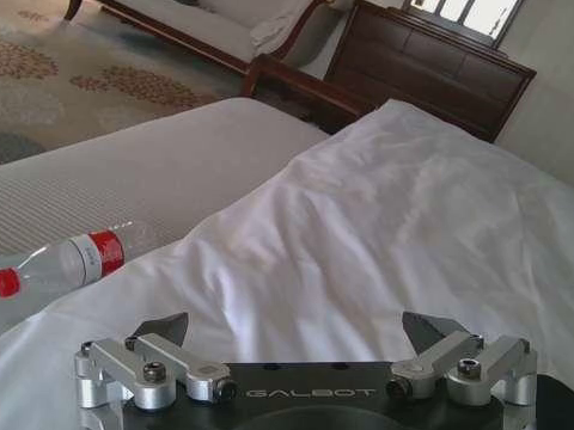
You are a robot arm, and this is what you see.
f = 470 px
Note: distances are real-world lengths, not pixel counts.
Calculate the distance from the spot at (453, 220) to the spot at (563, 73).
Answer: 287.1 cm
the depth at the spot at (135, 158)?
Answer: 97.2 cm
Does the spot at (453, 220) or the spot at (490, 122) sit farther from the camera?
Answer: the spot at (490, 122)
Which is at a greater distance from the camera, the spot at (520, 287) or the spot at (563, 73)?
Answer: the spot at (563, 73)
